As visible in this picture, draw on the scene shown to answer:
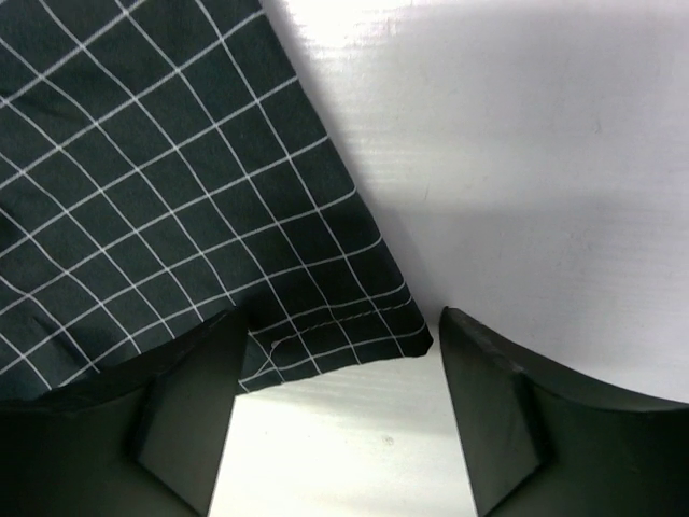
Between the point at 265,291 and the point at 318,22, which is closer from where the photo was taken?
the point at 318,22

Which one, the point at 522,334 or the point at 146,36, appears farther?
the point at 522,334

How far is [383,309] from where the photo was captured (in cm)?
14.6

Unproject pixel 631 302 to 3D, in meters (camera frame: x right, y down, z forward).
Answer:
(0.093, 0.014, 0.134)

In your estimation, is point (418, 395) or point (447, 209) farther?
point (418, 395)

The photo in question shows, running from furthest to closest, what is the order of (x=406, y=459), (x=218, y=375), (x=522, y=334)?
(x=406, y=459), (x=522, y=334), (x=218, y=375)

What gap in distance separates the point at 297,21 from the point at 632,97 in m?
0.091

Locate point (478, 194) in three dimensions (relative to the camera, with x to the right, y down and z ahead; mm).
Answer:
(41, -19, 127)

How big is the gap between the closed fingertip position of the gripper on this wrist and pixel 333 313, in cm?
0.3

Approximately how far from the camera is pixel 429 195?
5.07 inches

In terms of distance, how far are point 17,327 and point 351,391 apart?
0.454 ft

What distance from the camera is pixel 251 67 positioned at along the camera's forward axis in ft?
0.388

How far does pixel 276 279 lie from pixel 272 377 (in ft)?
0.148

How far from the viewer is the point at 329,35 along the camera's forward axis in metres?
0.114

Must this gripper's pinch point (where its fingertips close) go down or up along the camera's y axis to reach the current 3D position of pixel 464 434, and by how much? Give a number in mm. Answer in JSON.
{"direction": "down", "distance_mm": 30}

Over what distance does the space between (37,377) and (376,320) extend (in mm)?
151

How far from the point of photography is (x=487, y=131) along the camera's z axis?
0.119m

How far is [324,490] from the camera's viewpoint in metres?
0.195

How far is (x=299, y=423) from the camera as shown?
0.585ft

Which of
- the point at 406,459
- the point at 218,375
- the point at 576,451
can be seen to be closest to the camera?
the point at 576,451

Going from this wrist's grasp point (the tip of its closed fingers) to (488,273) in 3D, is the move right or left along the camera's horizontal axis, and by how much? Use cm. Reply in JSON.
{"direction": "right", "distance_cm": 4.8}

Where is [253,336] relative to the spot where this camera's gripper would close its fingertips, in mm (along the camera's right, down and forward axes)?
(-33, 9, 11)

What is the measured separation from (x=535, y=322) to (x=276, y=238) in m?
0.091

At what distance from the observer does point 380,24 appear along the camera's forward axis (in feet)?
0.364

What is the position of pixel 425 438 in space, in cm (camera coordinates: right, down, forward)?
(3.5, 7.4, 17.2)

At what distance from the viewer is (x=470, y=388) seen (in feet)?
0.373

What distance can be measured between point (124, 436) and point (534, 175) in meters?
0.118
